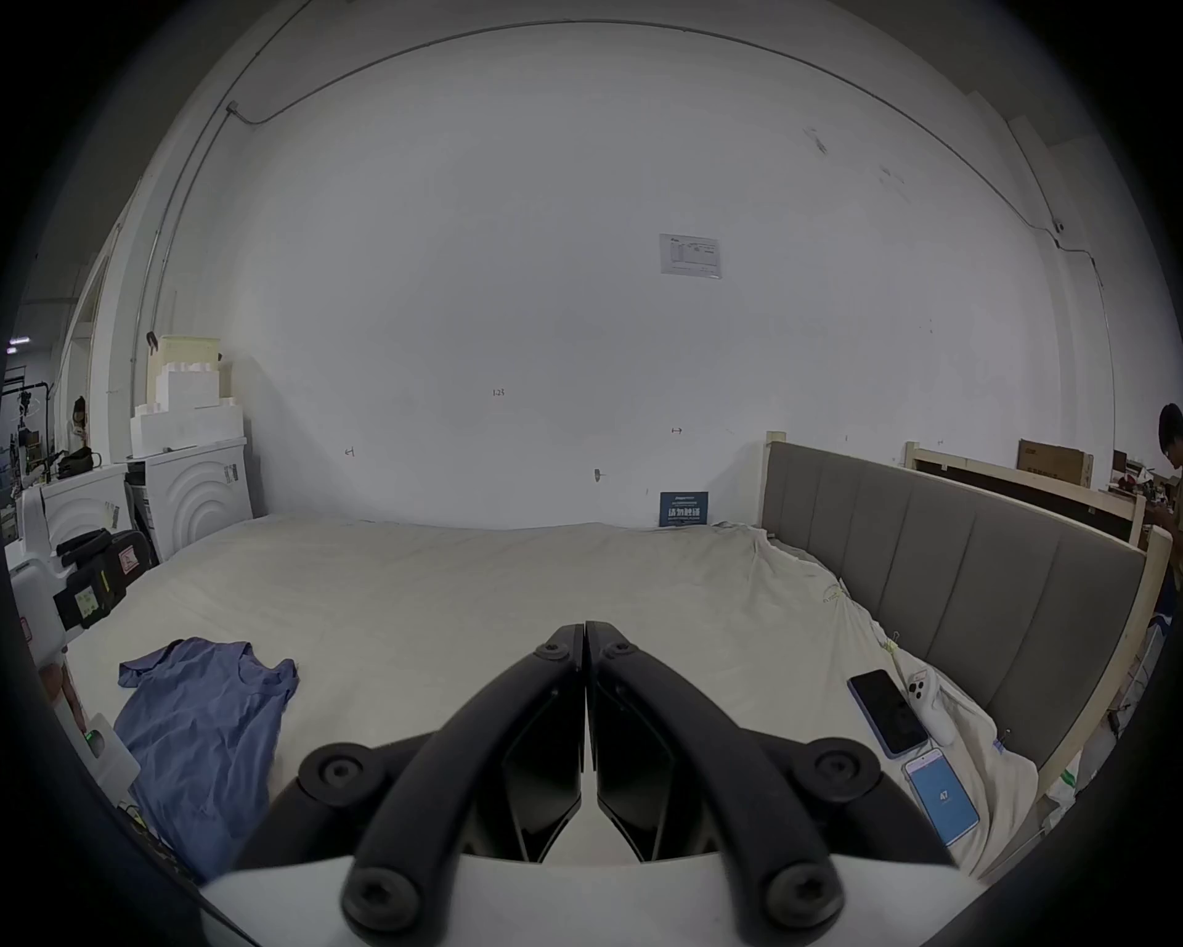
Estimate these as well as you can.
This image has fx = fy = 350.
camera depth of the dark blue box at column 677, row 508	123 cm
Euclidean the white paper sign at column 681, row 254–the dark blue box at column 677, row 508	92 cm
